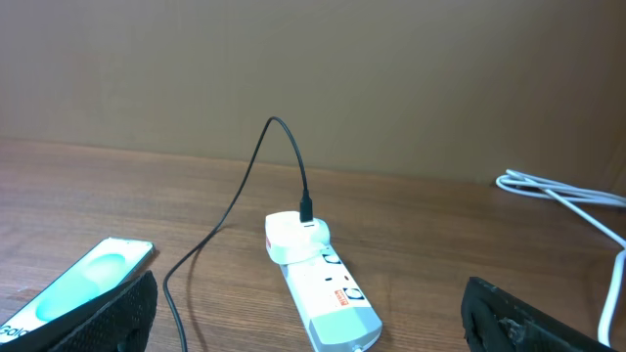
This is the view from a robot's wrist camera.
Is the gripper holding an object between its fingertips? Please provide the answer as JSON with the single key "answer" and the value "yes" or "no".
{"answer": "no"}

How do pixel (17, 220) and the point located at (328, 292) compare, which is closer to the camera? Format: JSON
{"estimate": "point located at (328, 292)"}

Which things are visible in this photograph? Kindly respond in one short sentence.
A white device with a black cable, a flat white and pale teal object, a white cable, a wooden tabletop and two dark gripper fingers are visible.

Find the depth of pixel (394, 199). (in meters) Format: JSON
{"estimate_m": 0.543}

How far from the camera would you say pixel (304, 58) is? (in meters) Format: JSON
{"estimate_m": 0.561}

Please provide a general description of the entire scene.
The photograph shows a brown wooden tabletop in front of a plain beige-brown background. A white device with a black cable plugged into its top stands near the centre, a flat white and pale teal object lies at the left, and a white cable lies at the right. Two dark gripper fingers are visible at the lower edge of the image.

